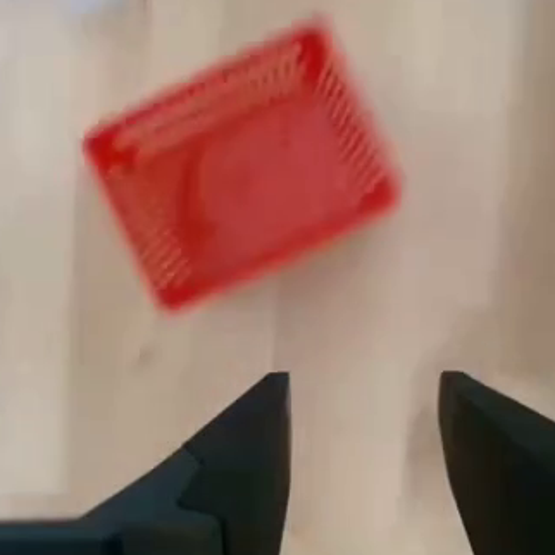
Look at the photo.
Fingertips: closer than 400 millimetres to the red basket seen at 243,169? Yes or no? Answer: yes
